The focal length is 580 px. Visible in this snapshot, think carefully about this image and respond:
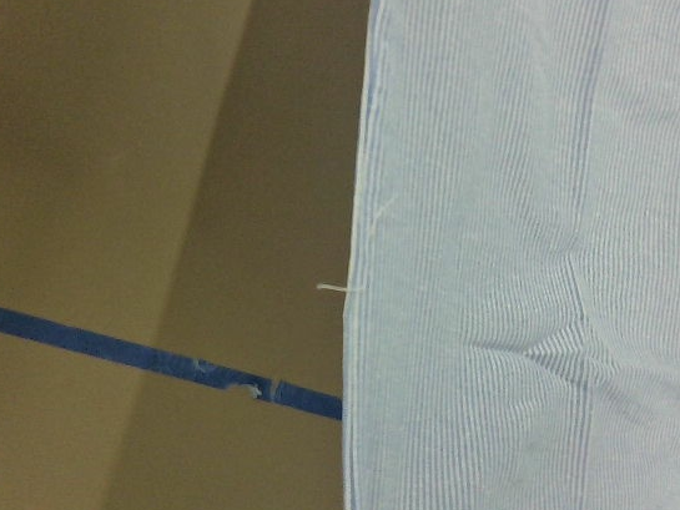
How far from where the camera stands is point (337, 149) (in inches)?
9.70

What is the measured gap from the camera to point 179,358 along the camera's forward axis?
9.41 inches

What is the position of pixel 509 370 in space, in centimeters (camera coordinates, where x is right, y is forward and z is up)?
(7.0, 24.1, -4.8)

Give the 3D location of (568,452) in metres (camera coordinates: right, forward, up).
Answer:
(0.098, 0.251, -0.085)

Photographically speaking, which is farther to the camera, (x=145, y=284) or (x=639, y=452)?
(x=639, y=452)

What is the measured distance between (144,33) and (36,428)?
0.16 meters

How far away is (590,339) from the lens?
0.834 ft

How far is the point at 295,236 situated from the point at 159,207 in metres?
0.06

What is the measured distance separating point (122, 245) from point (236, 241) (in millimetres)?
46

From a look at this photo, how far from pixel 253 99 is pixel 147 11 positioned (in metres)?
0.05

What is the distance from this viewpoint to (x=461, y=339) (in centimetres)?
23.7

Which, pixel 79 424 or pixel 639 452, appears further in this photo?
pixel 639 452

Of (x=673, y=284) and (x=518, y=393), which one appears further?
(x=673, y=284)

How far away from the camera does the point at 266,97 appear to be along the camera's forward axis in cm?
24.0

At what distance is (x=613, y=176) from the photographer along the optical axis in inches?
10.43

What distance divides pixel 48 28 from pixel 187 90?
0.188ft

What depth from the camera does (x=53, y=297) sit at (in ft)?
0.75

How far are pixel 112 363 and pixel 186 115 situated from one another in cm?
10.5

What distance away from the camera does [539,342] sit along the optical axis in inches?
9.74

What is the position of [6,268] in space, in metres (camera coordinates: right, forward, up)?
(-0.132, 0.226, -0.005)

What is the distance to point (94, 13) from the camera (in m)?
0.23
